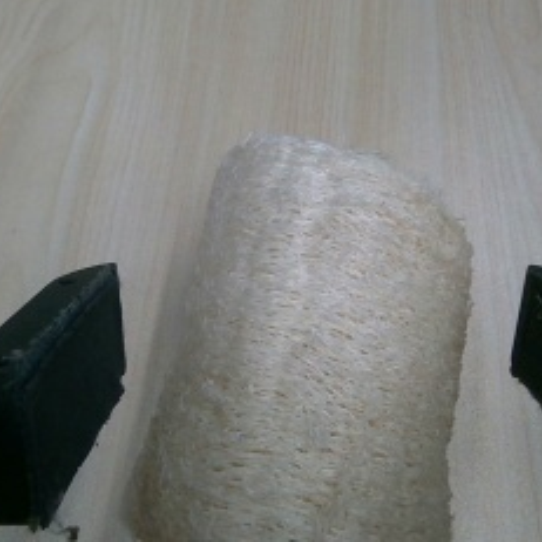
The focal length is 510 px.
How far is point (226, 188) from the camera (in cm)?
10.4
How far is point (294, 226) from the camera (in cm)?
9.2
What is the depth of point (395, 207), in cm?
9.4
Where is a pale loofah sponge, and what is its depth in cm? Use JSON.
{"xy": [296, 446], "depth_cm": 7.8}
